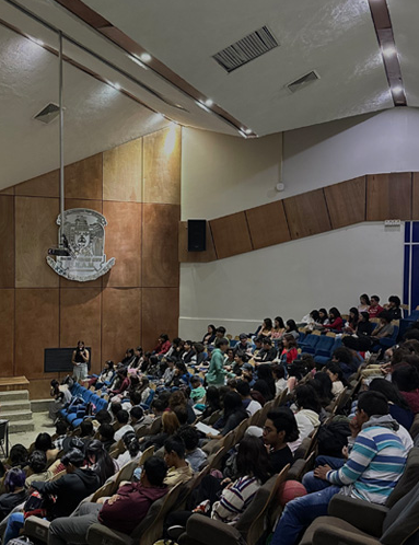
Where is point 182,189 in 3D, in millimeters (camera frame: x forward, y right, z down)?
(14201, -667, -1975)

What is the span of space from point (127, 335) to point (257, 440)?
33.5ft

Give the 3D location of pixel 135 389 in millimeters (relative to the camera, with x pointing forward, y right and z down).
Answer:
(9156, -1172, 1833)

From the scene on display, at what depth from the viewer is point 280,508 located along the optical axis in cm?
366

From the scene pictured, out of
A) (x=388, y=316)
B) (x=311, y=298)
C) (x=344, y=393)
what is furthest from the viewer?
(x=311, y=298)

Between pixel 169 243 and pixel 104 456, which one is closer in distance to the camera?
pixel 104 456

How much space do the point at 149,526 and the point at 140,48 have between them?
5.91 m

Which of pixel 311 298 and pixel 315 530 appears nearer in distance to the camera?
pixel 315 530

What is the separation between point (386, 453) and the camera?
316 cm

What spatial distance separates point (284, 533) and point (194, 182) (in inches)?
451

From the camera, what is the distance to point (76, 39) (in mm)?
7506

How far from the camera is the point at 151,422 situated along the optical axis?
6.37 metres

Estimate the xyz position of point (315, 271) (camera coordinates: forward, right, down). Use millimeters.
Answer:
(12453, 2201, -4)

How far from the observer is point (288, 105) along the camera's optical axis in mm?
10116

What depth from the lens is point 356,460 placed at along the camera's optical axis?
317 cm

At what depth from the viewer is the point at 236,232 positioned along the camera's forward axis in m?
13.4

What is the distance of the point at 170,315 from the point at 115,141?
4.20 metres

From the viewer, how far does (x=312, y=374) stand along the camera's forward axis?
637cm

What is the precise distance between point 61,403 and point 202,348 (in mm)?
2903

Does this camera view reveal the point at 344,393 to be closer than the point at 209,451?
No

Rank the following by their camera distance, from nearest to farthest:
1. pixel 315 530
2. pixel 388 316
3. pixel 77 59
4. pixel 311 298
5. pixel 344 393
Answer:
pixel 315 530, pixel 344 393, pixel 77 59, pixel 388 316, pixel 311 298

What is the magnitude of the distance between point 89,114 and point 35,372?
545 centimetres

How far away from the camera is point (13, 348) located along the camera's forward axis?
12071mm
